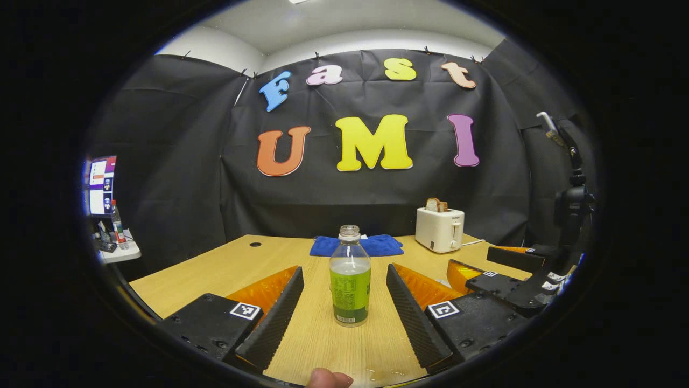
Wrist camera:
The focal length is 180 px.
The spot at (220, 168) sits 74 cm from the camera.
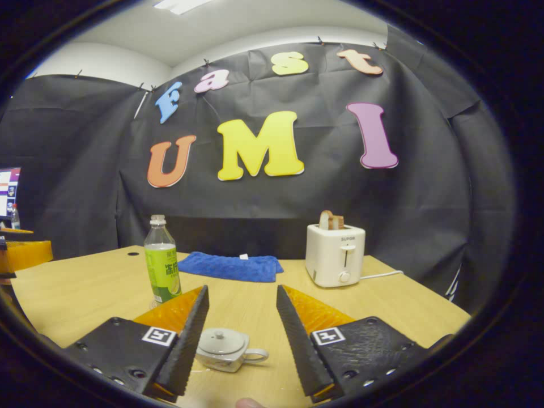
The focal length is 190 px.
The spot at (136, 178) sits 97 cm from the camera.
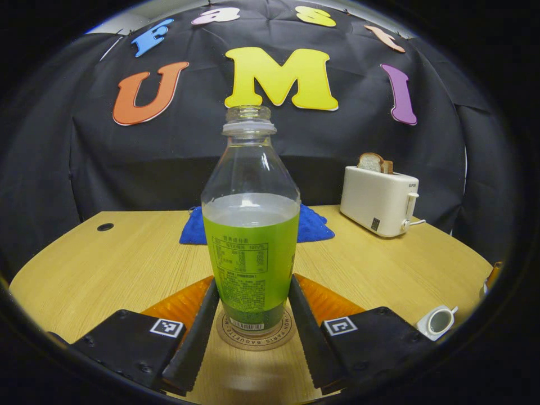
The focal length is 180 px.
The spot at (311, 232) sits 36 cm from the camera.
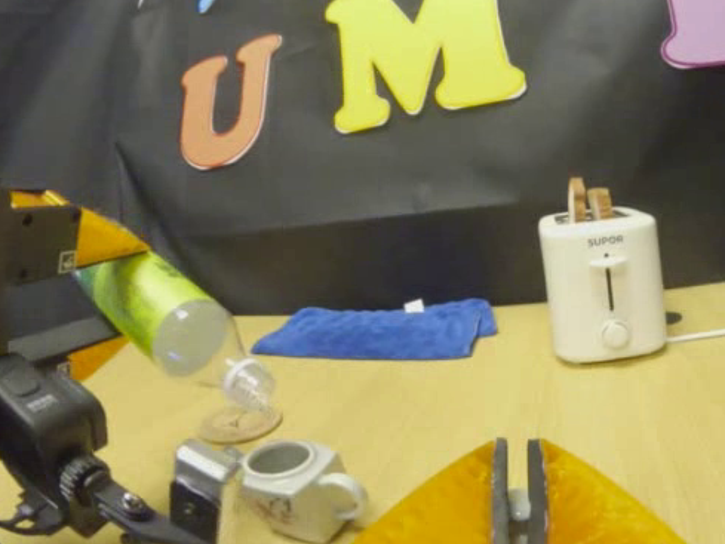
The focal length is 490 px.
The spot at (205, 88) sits 114 cm from the camera.
